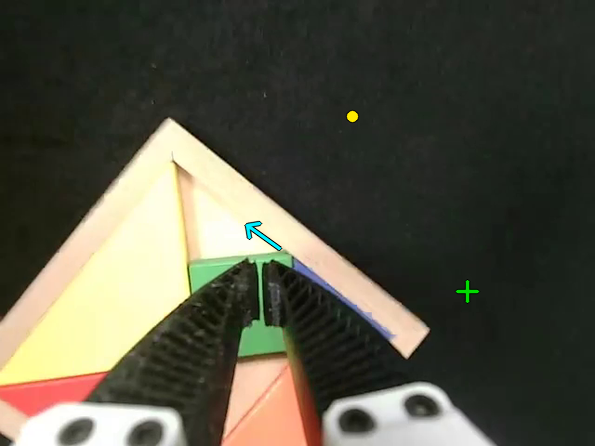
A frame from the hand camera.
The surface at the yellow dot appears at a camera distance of 15.6 centimetres.
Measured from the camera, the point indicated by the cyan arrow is 15.5 centimetres away.
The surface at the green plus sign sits 16.9 centimetres from the camera.
